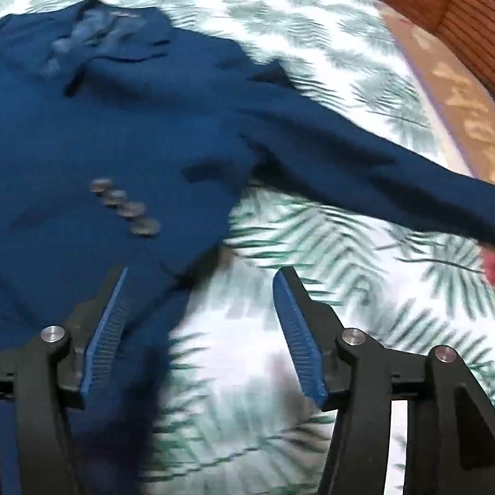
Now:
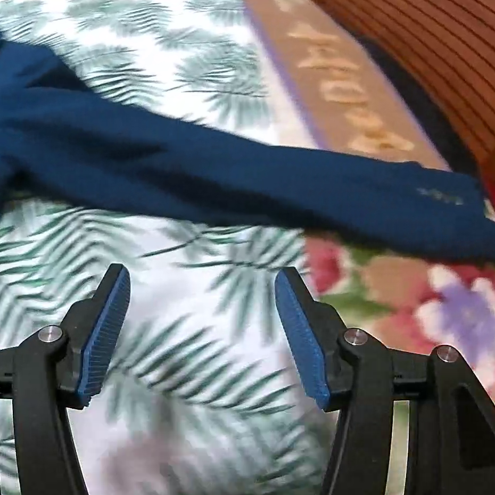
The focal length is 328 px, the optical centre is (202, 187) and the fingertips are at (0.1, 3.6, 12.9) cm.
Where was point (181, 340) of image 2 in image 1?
[414, 317]
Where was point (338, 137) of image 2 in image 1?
[483, 169]
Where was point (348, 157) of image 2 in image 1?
out of view
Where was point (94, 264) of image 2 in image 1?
[349, 253]
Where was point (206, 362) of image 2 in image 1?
[436, 334]
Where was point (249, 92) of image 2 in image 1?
[417, 121]
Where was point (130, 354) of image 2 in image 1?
[380, 328]
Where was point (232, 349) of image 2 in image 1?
[450, 325]
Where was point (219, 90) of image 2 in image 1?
[393, 115]
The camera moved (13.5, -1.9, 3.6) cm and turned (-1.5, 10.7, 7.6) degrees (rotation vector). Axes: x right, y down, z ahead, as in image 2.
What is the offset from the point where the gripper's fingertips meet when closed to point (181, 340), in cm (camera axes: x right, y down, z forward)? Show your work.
In image 1: (414, 317)
Lens distortion: too large to triangulate
Estimated depth ≈ 17.3 cm
Right of the camera ≈ -1.2 cm
Down from the camera ≈ 8.7 cm
From the fingertips = (right, down, depth) − fingertips = (-1.2, 8.7, 17.3) − (0.1, 3.6, 12.9) = (-1.3, 5.1, 4.4) cm
Between the fingers? no
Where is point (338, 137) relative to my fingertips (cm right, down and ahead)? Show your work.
In image 1: (483, 169)
Lens distortion: too large to triangulate
Estimated depth ≈ 29.8 cm
Right of the camera ≈ 13.2 cm
Down from the camera ≈ -4.9 cm
From the fingertips = (right, down, depth) − fingertips = (13.2, -4.9, 29.8) − (0.1, 3.6, 12.9) = (13.1, -8.5, 16.9) cm
Between the fingers? no
